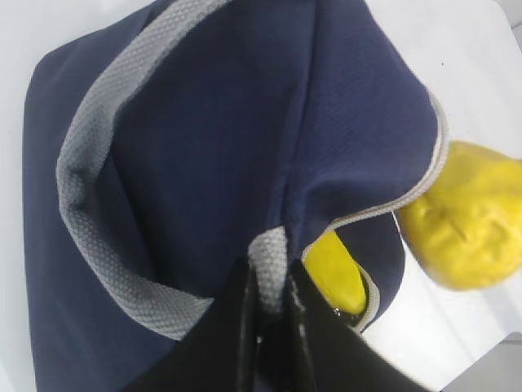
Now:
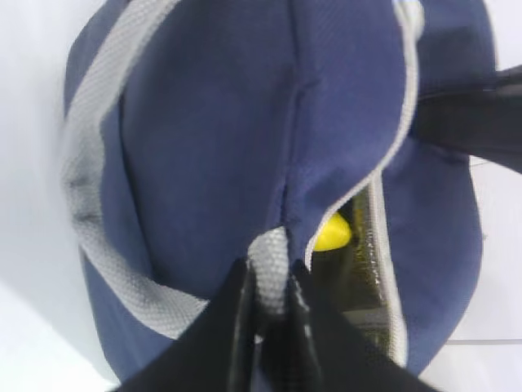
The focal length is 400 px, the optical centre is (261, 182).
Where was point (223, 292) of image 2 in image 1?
on the gripper
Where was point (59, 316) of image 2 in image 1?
hidden
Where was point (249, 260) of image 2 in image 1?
moved
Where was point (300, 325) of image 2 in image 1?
on the gripper
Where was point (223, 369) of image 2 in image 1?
on the gripper
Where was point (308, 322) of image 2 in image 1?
on the gripper
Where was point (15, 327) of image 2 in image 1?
hidden
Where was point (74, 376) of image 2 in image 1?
hidden
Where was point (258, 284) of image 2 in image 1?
moved
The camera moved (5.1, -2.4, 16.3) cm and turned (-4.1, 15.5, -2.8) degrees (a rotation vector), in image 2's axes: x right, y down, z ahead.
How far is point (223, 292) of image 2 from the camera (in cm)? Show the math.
In image 1: it moves with the camera, so can't triangulate
Estimated depth ≈ 9.5 cm
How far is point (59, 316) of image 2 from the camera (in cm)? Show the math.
In image 1: hidden, so can't triangulate
Estimated depth ≈ 26.5 cm
